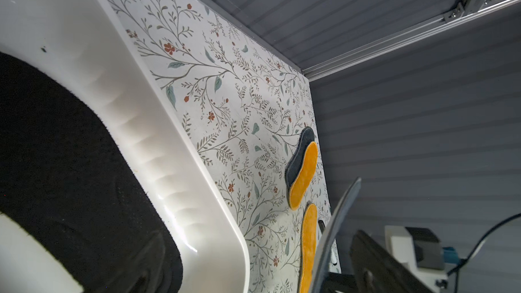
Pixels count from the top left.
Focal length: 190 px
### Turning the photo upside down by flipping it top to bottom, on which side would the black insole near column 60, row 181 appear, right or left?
left

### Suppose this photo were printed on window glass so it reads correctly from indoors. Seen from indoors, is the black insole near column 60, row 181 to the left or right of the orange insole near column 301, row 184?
left

